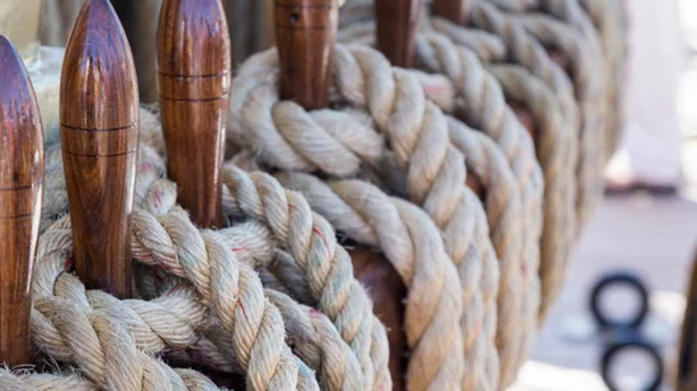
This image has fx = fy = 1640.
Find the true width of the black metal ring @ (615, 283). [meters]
It measures about 0.10 m.
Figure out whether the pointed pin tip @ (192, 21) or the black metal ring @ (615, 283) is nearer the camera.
The pointed pin tip is closer.
